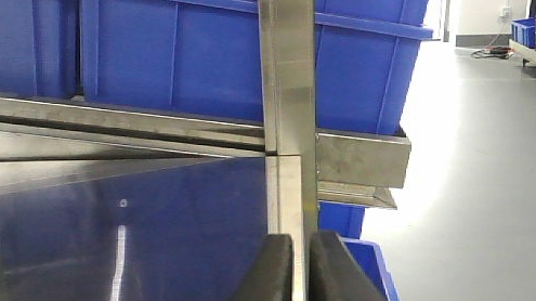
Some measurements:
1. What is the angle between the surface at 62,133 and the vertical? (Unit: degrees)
78 degrees
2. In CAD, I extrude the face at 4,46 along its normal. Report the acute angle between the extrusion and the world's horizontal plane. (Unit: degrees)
1 degree
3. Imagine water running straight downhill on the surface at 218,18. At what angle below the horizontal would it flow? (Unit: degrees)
88 degrees
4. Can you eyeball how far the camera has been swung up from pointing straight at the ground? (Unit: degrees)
69 degrees
